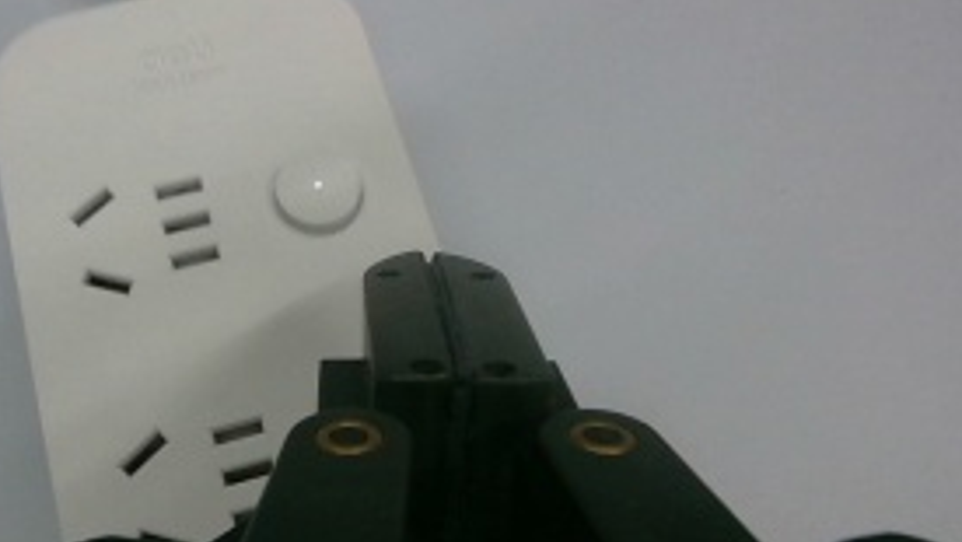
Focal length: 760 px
<question>Before I pick it up, is the round button near column 320, row 187 wider than 3.1 cm? Reply YES or NO.</question>
<answer>NO</answer>
